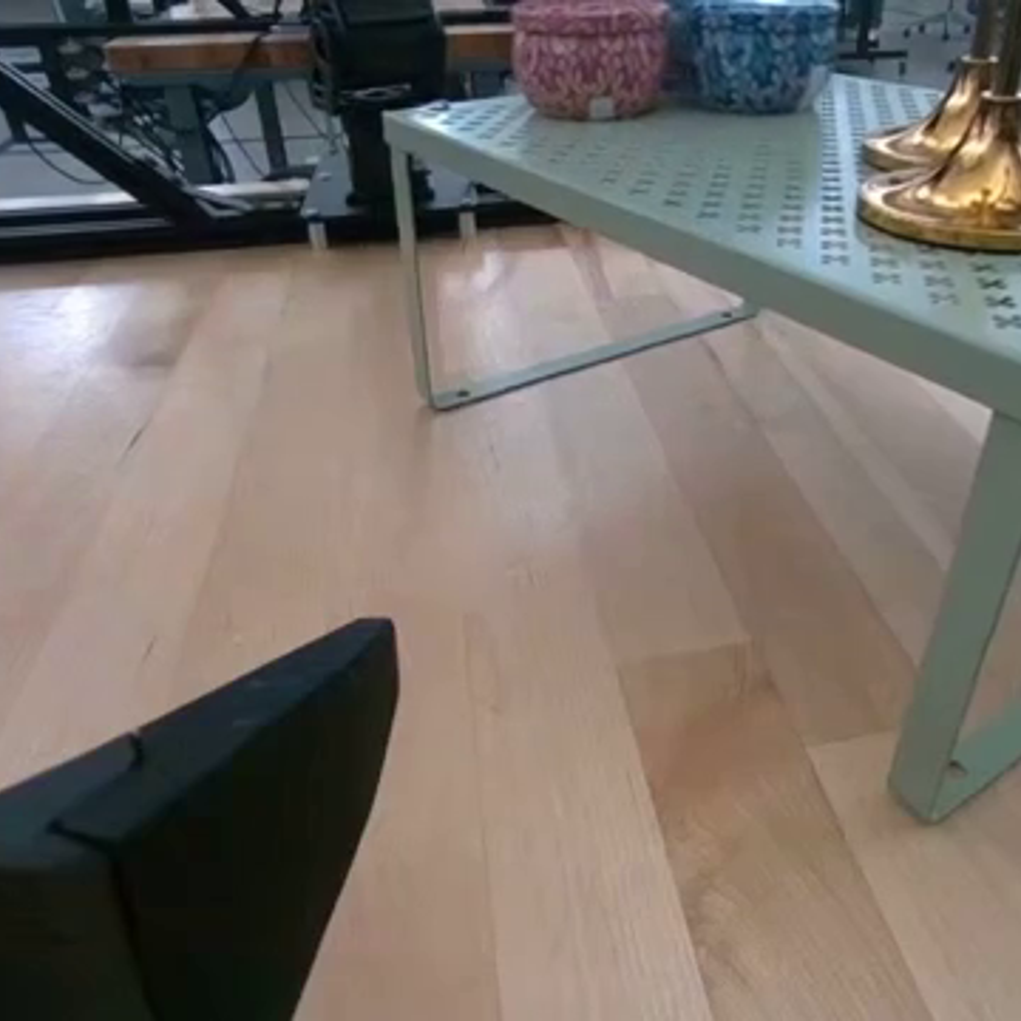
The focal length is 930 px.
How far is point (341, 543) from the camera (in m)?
0.358
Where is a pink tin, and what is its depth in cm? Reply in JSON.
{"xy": [588, 43], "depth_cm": 34.8}
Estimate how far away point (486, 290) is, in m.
0.589
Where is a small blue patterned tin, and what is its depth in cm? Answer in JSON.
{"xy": [770, 55], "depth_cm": 36.0}
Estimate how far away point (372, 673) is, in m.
0.099
